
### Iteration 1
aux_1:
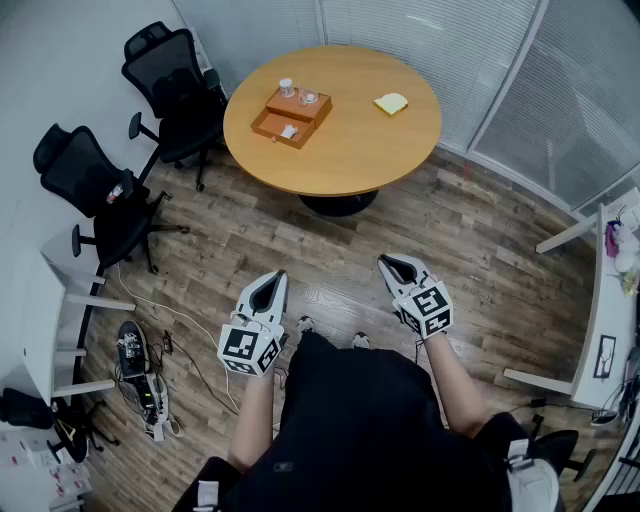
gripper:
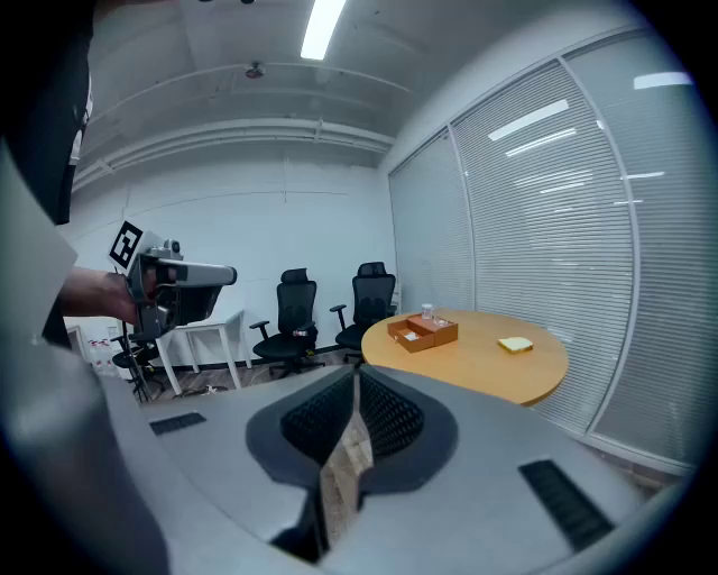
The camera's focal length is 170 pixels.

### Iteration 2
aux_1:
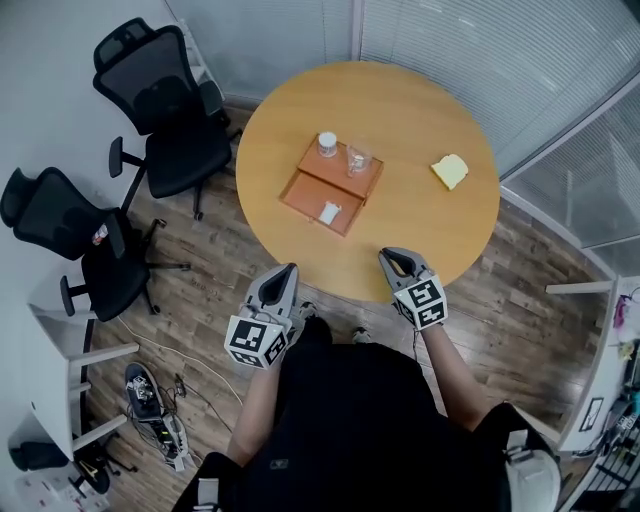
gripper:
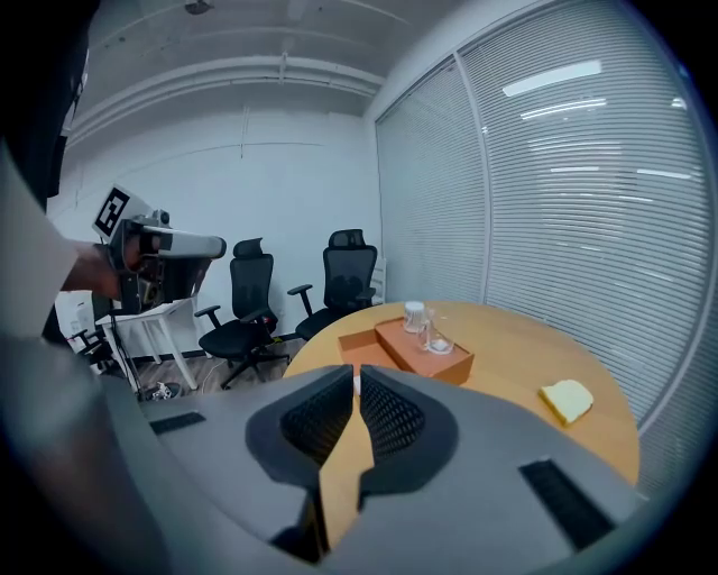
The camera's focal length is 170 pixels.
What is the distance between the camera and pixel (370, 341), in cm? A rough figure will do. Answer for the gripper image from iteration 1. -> 79
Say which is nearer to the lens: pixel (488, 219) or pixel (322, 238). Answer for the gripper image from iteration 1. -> pixel (488, 219)
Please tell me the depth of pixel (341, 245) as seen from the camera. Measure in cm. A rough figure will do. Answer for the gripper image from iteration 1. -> 213
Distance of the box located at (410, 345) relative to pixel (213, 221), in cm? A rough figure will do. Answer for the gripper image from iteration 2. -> 189
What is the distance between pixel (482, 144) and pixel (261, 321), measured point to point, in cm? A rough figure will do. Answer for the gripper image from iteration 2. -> 174
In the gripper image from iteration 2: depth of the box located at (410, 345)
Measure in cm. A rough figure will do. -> 39
